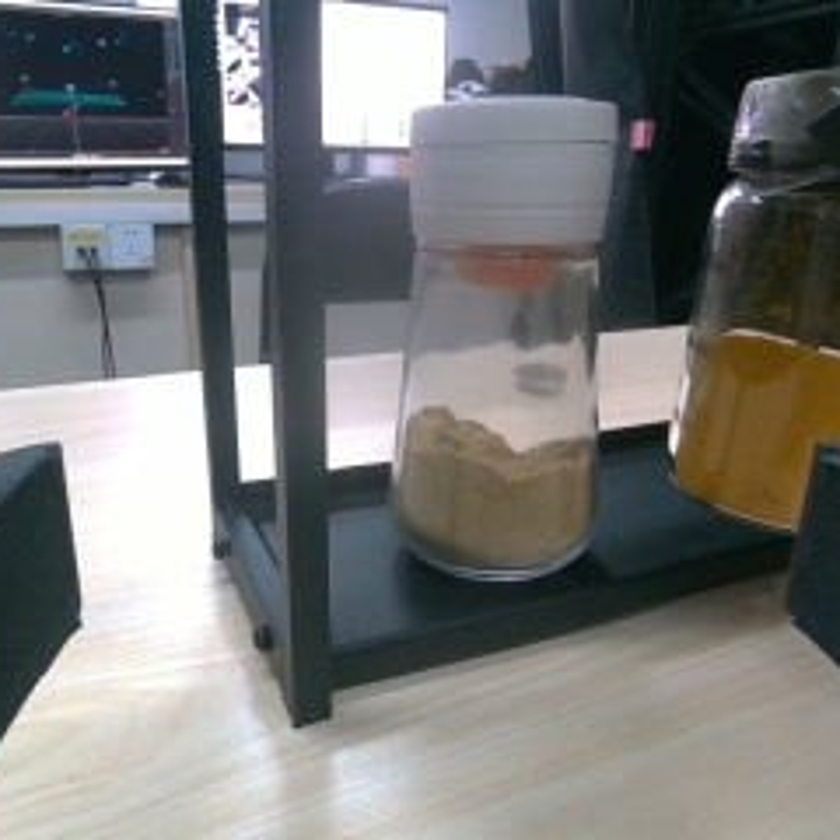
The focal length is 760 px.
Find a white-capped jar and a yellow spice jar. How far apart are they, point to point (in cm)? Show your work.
White-capped jar: pixel (505, 330), depth: about 25.1 cm
Yellow spice jar: pixel (824, 351), depth: about 22.0 cm
Difference across the image: about 8.7 cm
Depth difference = 25.1 - 22.0 = 3.1 cm
Total distance = sqrt(difference across the image^2 + depth difference^2) = sqrt(8.7^2 + 3.1^2) = 9.2 cm
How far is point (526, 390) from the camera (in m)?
0.255
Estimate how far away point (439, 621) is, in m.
0.249
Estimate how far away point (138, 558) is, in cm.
32.6
